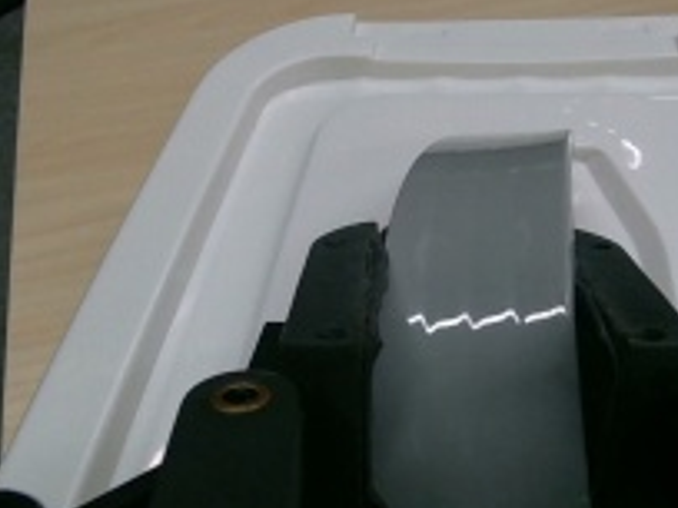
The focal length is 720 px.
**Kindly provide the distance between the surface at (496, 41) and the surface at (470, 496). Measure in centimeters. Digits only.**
19.6

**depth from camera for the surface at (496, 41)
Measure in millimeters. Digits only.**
245

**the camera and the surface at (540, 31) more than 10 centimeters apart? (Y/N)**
Y

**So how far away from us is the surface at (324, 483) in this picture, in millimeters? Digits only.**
81

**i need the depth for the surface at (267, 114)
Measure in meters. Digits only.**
0.245

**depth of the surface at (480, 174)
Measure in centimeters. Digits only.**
11.8

